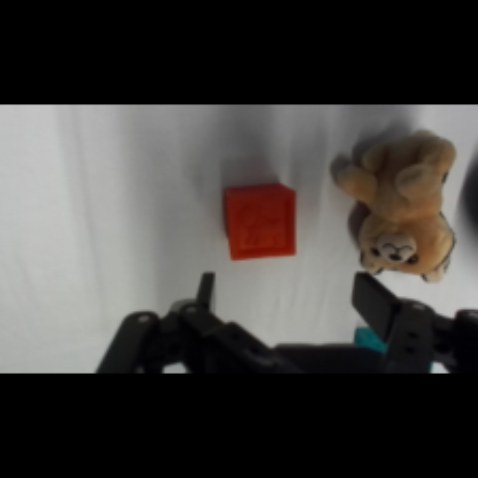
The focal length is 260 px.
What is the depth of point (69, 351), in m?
0.288
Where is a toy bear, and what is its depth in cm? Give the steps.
Pixel: (402, 205)
Edge pixels: (393, 141), (393, 269)
Size in the image = 269 - 141 = 128 px
Physical size ≈ 10.9 cm
Distance from the camera = focal length × physical size / size in the image = 260 × 10.9 / 128 = 22.1 cm
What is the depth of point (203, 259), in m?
0.265
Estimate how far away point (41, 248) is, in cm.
25.0
